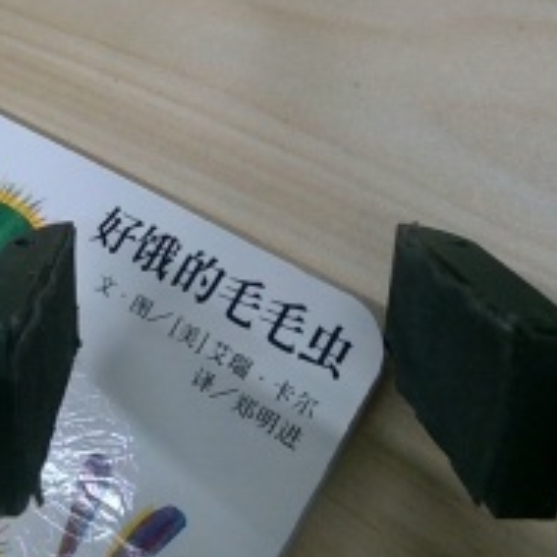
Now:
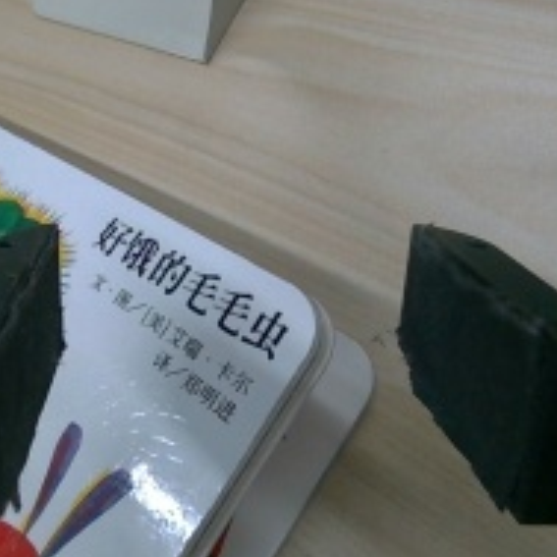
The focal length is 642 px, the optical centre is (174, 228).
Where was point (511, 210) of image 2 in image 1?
[509, 157]
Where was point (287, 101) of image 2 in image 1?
[238, 25]
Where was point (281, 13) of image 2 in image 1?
out of view
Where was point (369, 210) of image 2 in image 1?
[337, 156]
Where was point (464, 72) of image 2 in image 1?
out of view
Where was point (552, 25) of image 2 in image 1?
out of view
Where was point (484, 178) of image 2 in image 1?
[477, 118]
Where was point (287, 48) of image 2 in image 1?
out of view
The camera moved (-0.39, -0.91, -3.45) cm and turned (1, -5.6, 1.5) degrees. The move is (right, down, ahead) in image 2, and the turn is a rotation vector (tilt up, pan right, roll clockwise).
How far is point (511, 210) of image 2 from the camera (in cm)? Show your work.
Match in image 1: (509, 157)
Lens distortion: small
Without the rotation = (509, 157) rotated by (-1, 5.6, -1.5) degrees = (591, 154)
Disparity in x = 591 − 511 = 80 px
Pixels from centre = 591 − 174 = 417 px
Depth = (focal length × move right − pixels from centre × move ahead) ÷ disparity = (642 × (-0.39) − 417 × (-3.45)) ÷ 80 = (-250.38 − (-1438.65)) ÷ 80 = 1188.27 ÷ 80 = 14.9 cm
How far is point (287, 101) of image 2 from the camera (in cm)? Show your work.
Match in image 1: (238, 25)
Lens distortion: small
Without the rotation = (238, 25) rotated by (-1, 5.6, -1.5) degrees = (296, 32)
Disparity in y = 32 − 101 = -69 px
Pixels from centre = 32 − 228 = -196 px
Depth = (focal length × move down − pixels from centre × move ahead) ÷ disparity = (642 × (-0.91) − (-196) × (-3.45)) ÷ (-69) = (-584.22 − 676.2) ÷ (-69) = -1260.42 ÷ (-69) = 18.3 cm
